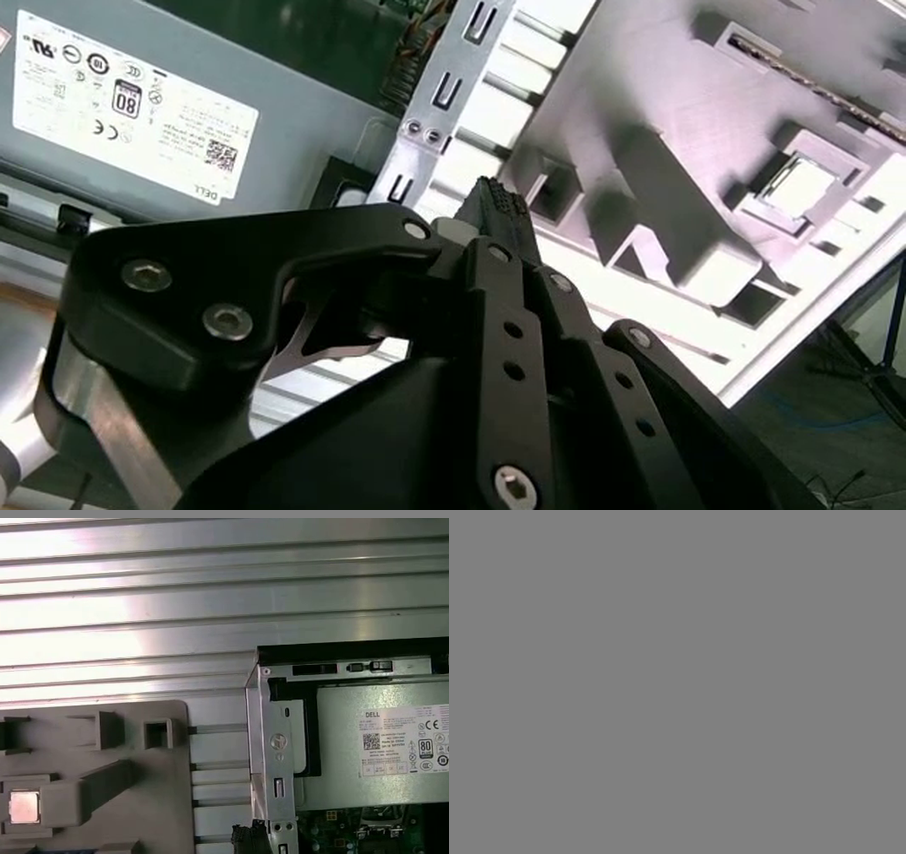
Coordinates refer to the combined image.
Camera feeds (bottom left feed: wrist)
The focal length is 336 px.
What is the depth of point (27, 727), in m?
0.361
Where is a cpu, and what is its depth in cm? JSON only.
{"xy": [24, 807], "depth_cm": 34.4}
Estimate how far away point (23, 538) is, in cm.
37.5
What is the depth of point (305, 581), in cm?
37.3
